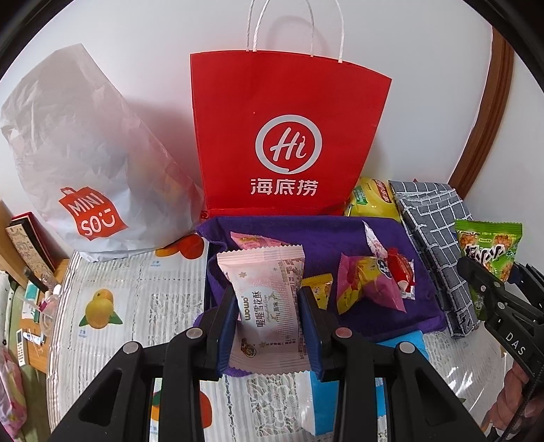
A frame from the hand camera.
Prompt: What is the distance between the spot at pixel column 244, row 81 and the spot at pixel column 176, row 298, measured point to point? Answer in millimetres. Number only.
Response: 279

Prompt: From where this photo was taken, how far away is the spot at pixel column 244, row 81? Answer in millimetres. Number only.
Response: 191

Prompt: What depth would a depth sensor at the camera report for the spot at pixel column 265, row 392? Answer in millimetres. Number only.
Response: 186

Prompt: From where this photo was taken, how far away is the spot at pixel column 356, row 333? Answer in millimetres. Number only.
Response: 70

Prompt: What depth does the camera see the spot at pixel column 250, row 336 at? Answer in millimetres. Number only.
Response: 98

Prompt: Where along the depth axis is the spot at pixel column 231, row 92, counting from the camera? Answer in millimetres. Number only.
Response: 199

